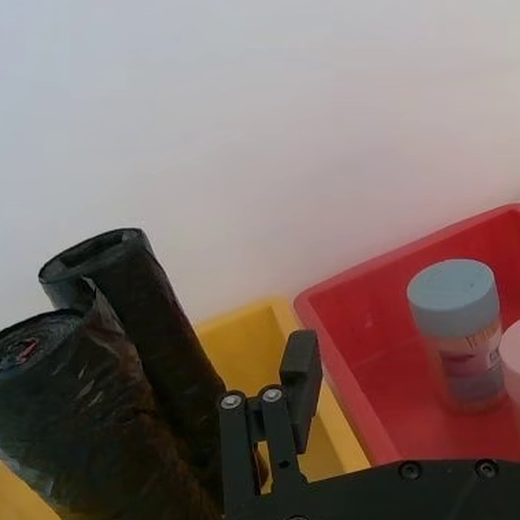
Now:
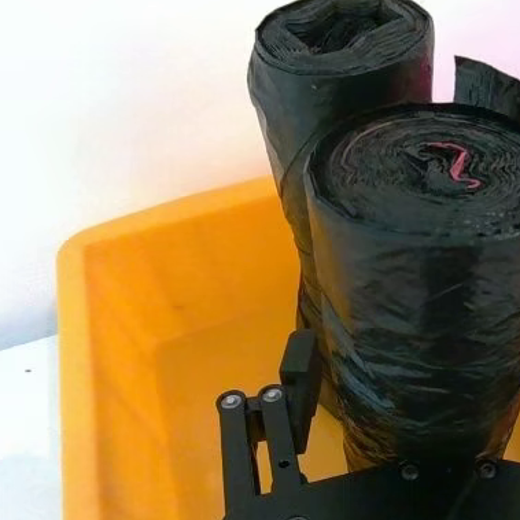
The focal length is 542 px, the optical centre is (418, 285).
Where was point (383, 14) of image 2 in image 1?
[118, 241]
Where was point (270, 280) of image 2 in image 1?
hidden
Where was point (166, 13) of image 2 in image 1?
hidden
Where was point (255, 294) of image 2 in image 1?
hidden
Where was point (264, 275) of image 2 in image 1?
hidden
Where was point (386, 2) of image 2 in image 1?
[122, 234]
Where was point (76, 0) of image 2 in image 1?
[2, 262]
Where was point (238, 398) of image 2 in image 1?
on the gripper
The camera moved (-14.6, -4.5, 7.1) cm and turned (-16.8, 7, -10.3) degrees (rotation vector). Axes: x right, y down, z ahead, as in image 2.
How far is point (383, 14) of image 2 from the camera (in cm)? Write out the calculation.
Same point in image 1: (118, 241)
Lens distortion: small
With the camera's turn undone = (118, 241) rotated by (16.8, -7, 10.3) degrees = (22, -10)
Parallax in x = 22 - 383 = -361 px
Pixels from centre = 22 - 418 = -396 px
Depth = (focal length × move right - pixels from centre × move ahead) / parallax = (542 × (-14.6) - (-396) × 7.1) / (-361) = (-7913.2 - (-2811.6)) / (-361) = -5101.6 / (-361) = 14.1 cm
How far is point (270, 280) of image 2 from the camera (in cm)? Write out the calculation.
Same point in image 1: hidden, so can't triangulate
Depth ≈ 27.2 cm
